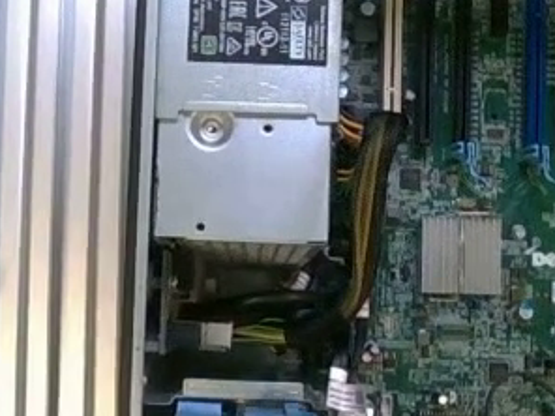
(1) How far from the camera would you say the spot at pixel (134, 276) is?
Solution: 25.7 centimetres
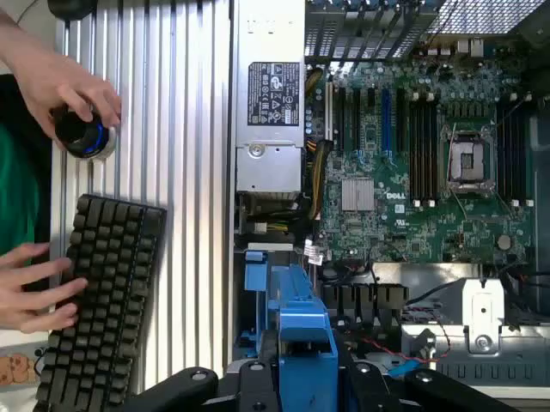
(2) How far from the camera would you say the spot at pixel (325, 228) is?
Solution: 46.5 centimetres
